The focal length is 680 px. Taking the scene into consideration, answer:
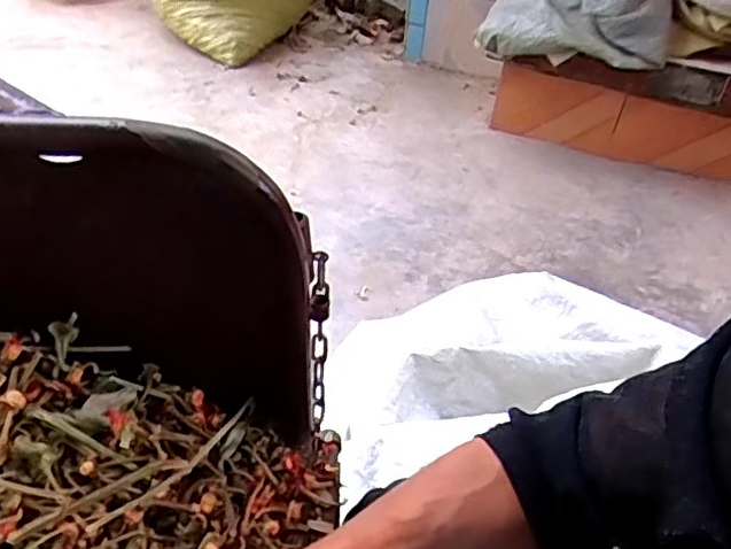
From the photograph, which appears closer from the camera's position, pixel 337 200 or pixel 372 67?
pixel 337 200

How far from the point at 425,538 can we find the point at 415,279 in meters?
0.948

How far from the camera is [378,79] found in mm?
1929

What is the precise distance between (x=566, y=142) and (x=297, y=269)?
1.284 meters

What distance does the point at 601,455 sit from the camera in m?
0.348

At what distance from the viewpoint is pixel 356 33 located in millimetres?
2180

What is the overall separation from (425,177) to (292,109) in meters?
0.466

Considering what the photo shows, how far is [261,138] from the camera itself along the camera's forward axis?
1.634 m

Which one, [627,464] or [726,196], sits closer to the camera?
[627,464]

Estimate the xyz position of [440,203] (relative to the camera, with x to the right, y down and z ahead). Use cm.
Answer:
(16.0, -15.1, 145.4)

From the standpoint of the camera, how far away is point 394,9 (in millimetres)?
2205

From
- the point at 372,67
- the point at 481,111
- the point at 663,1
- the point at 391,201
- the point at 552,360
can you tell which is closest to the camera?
the point at 552,360

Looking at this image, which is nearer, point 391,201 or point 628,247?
point 628,247

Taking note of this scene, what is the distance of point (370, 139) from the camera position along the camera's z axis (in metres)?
1.662

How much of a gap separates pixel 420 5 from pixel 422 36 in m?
0.144

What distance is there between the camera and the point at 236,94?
1783 millimetres

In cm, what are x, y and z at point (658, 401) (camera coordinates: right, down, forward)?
(13.7, 5.9, 31.8)

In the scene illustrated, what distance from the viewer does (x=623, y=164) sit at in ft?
5.016

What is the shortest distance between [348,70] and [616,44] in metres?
0.846

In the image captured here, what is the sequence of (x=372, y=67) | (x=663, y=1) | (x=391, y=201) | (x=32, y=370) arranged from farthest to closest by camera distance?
(x=372, y=67) → (x=391, y=201) → (x=663, y=1) → (x=32, y=370)

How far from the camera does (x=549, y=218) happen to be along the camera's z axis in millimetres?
1433

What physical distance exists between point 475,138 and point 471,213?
29.8 centimetres

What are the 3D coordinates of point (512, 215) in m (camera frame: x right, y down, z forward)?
(0.311, -0.125, 1.439)
